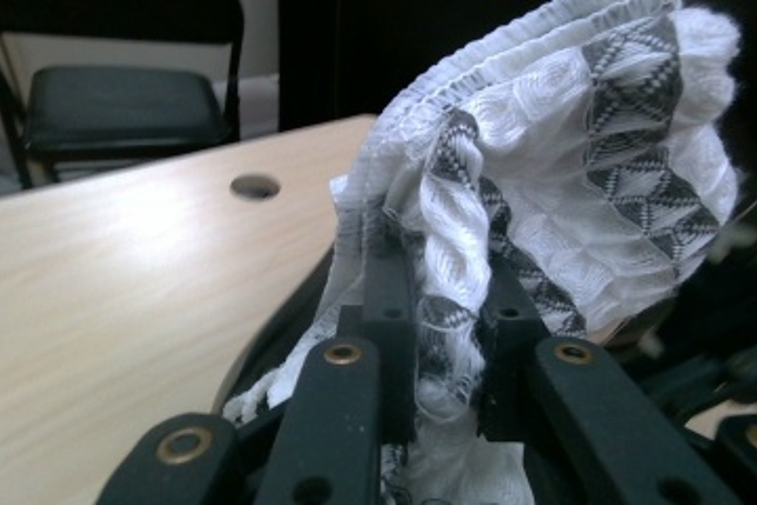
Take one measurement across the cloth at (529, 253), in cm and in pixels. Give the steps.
True size ≈ 7.1 cm
Endpoints: (367, 140), (623, 319)
Apparent size = √((623 − 367)² + (319 − 140)²) = 312 px
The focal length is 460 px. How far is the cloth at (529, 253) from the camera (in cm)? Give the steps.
Distance from the camera = focal length × true size / apparent size = 460 × 7.1 / 312 = 10.5 cm
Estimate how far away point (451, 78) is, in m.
0.09
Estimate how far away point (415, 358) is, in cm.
8.2
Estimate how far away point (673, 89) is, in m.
0.08
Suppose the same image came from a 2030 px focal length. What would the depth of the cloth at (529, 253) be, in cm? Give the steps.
Distance from the camera = focal length × true size / apparent size = 2030 × 7.1 / 312 = 46.2 cm
